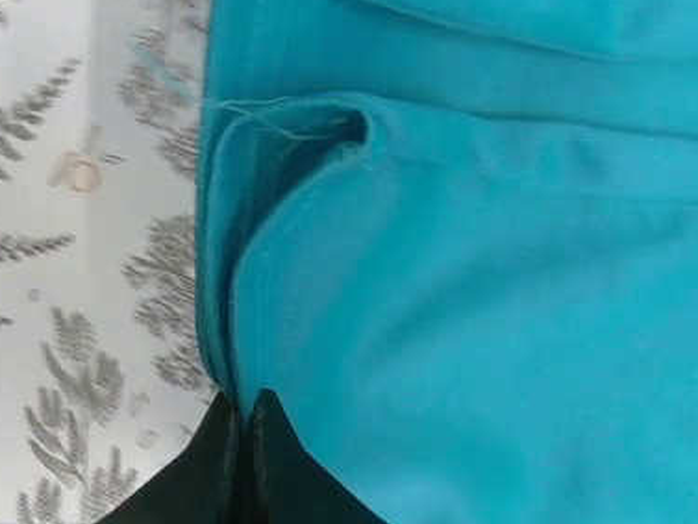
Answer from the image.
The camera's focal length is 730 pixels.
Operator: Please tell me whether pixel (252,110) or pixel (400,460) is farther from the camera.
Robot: My answer is pixel (400,460).
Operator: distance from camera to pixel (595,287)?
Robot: It's roughly 7.6 inches from the lens.
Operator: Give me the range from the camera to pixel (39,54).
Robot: It's 6.7 inches away.
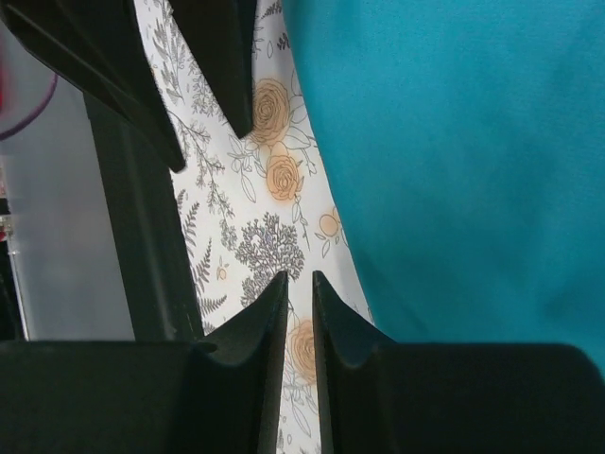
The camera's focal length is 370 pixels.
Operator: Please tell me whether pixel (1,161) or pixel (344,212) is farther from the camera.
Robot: My answer is pixel (1,161).
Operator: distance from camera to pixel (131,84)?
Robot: It's roughly 5.1 inches from the lens.
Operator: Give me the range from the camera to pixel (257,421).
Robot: It's 2.4 inches away.
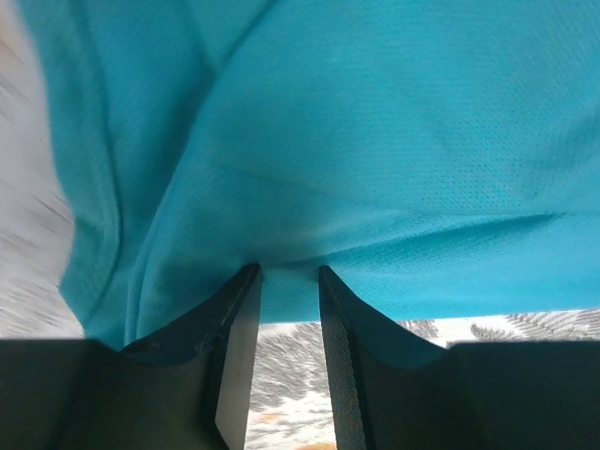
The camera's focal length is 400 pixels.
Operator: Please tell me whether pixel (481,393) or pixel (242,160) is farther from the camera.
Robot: My answer is pixel (242,160).
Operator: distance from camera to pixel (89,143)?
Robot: It's roughly 4.1 inches from the lens.
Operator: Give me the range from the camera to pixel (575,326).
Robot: It's 8.7 inches away.
